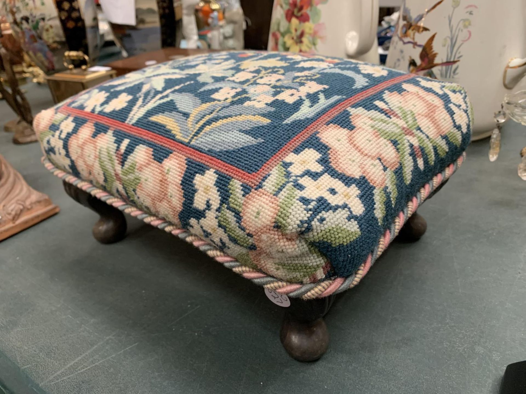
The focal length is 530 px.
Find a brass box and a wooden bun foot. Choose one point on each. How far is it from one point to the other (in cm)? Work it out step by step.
Brass box: pixel (75, 82), depth: about 93.5 cm
Wooden bun foot: pixel (304, 339), depth: about 47.0 cm
Offset in the image plane: about 49.1 cm
Depth offset = 93.5 - 47.0 = 46.5 cm
Straight-line distance = sqrt(offset in the image plane^2 + depth offset^2) = sqrt(49.1^2 + 46.5^2) = 67.6 cm
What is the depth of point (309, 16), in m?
0.707
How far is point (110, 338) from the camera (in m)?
0.515
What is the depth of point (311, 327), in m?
0.472
